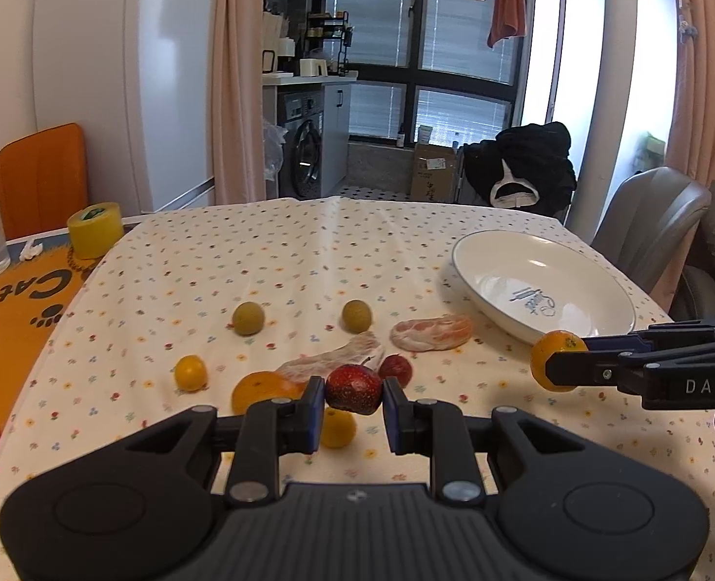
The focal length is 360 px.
Seen from the camera, which is farther off, the red fruit at 353,389 or point 203,509? Answer: the red fruit at 353,389
From the camera's point of view, is the yellow tape roll at 95,228 more than 16 cm away? Answer: yes
What is the depth value of the small yellow fruit at 190,372? Answer: roughly 23 cm
Of the desk at 272,266 and the pinker peeled segment at 431,333, which one is farther from the camera? Answer: the desk
The red fruit at 353,389 from point 590,326, distance? Answer: roughly 30 cm
Point 113,340 further away than point 340,60? Answer: no
